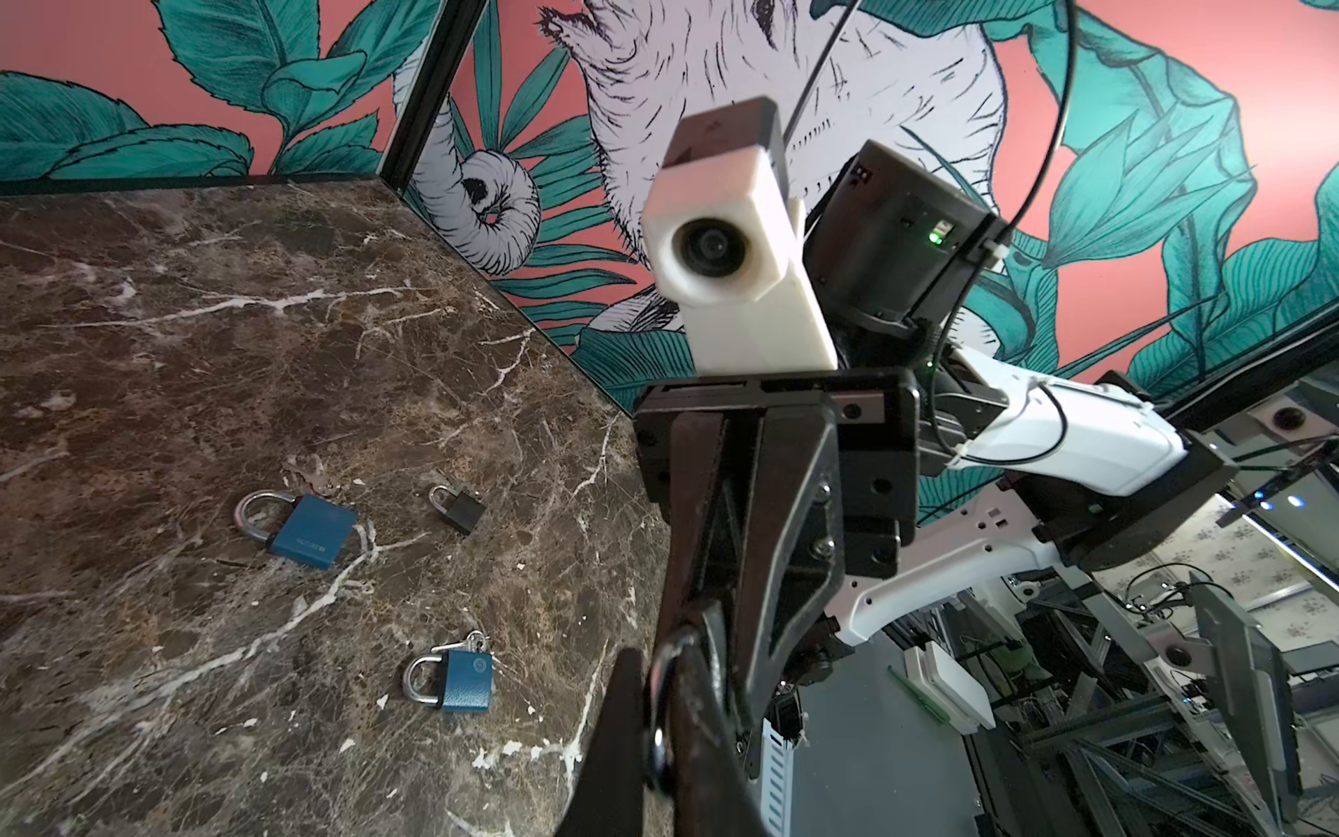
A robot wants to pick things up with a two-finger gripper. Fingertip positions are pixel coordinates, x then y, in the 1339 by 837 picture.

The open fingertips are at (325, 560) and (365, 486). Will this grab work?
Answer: No

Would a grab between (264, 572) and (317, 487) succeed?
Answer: Yes

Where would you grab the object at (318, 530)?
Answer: [[262, 568], [317, 490]]

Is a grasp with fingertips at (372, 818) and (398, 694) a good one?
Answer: No

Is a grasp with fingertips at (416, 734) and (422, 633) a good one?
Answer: Yes

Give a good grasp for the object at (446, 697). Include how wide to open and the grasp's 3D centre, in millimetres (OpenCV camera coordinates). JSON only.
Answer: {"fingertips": [[440, 731], [452, 640]], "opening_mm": 59, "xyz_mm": [-155, 194, 348]}

